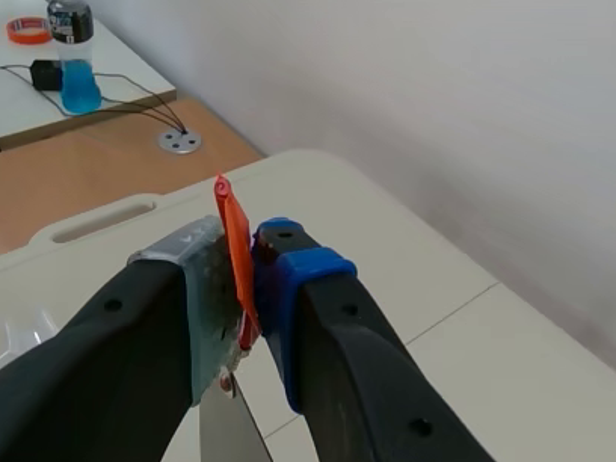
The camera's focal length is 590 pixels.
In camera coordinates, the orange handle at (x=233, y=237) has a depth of 12 centimeters.
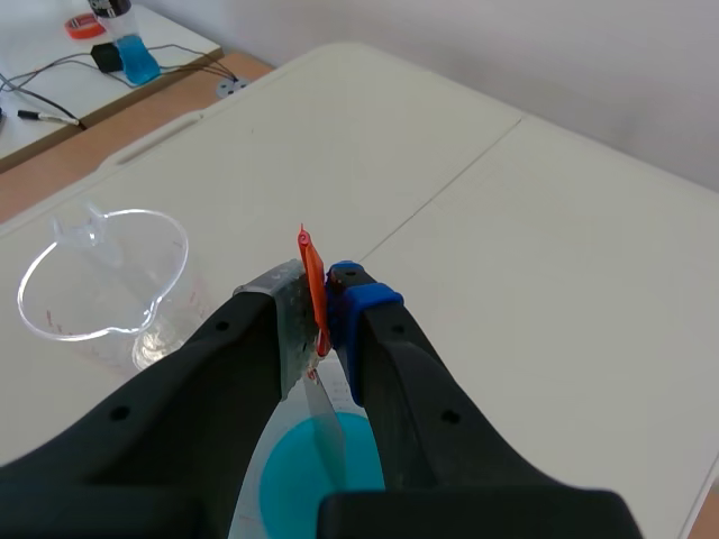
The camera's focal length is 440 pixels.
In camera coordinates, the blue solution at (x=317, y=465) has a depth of 25 centimeters.
